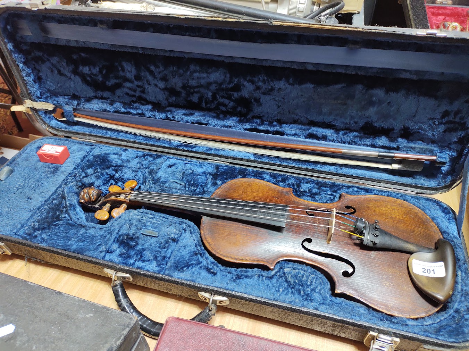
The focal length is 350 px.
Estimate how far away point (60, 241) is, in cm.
51.8
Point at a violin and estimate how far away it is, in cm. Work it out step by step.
Pixel: (315, 237)
Endpoints: (84, 189), (453, 271)
Size in the image = √((453 - 84)² + (271 - 189)²) = 378 px
Real size ≈ 49.8 cm
Depth = focal length × real size / size in the image = 350 × 49.8 / 378 = 46.1 cm
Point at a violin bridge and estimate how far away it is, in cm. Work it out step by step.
Pixel: (331, 227)
Endpoints: (328, 243), (334, 208)
Size in the image = √((334 - 328)² + (243 - 208)²) = 36 px
Real size ≈ 4.6 cm
Depth = focal length × real size / size in the image = 350 × 4.6 / 36 = 44.7 cm
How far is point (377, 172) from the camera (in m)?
0.570
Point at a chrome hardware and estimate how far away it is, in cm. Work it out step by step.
Pixel: (213, 298)
Endpoints: (197, 293), (229, 302)
Size in the image = √((229 - 197)² + (302 - 293)²) = 33 px
Real size ≈ 4.5 cm
Depth = focal length × real size / size in the image = 350 × 4.5 / 33 = 47.7 cm
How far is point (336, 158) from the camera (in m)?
0.572
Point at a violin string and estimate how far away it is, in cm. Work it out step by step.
Pixel: (139, 197)
Endpoints: (118, 195), (362, 236)
Size in the image = √((362 - 118)² + (236 - 195)²) = 247 px
Real size ≈ 37.0 cm
Depth = focal length × real size / size in the image = 350 × 37.0 / 247 = 52.4 cm
